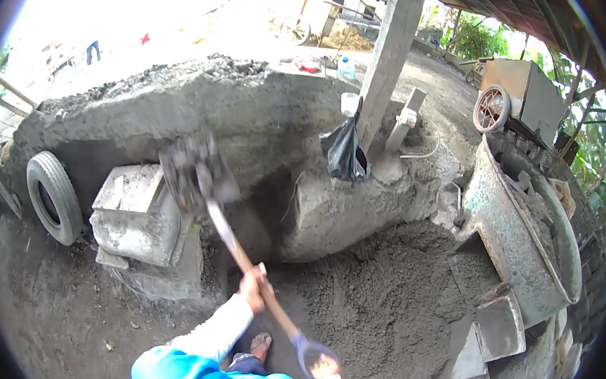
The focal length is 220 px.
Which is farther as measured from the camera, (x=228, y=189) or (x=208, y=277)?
(x=208, y=277)

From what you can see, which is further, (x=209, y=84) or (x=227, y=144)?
(x=227, y=144)

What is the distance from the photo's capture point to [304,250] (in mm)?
1301

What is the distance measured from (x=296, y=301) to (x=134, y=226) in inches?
43.60

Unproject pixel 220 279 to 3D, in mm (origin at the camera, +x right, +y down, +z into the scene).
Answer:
(-511, 560, 1184)

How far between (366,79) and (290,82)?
14.70 inches

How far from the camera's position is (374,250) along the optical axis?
4.374 ft

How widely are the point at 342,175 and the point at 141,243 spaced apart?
38.72 inches

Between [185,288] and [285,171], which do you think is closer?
[185,288]

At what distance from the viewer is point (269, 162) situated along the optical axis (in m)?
1.284

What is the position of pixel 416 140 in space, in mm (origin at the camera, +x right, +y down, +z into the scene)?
(749, -326, 1245)

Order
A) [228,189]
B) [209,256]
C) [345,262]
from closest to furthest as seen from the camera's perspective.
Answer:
[228,189]
[209,256]
[345,262]

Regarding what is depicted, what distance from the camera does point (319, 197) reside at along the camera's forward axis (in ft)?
3.671

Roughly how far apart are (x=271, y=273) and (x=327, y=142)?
98.5cm

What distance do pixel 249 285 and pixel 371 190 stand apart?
880 mm

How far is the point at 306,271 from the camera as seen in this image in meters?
1.413

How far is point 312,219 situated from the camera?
114.4 cm

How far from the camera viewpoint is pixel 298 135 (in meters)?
1.182

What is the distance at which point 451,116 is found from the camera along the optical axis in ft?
4.677

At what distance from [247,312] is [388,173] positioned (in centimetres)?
101.7

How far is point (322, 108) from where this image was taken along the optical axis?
1077 millimetres

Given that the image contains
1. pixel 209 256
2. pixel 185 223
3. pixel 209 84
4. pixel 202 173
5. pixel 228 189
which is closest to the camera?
pixel 202 173

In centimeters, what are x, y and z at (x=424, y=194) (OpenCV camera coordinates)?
(78.0, 2.8, 121.6)
